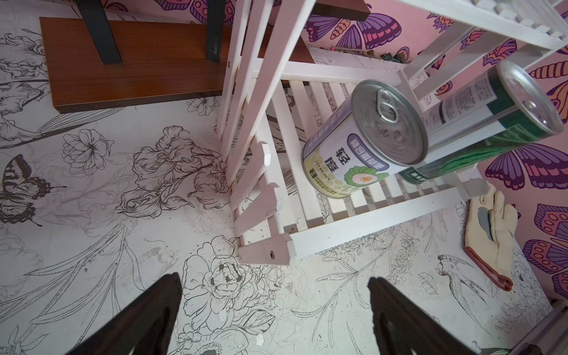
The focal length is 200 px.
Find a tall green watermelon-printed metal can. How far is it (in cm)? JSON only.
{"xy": [501, 104], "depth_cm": 16.5}
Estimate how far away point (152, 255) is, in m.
0.249
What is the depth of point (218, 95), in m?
0.362
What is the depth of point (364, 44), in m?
0.574
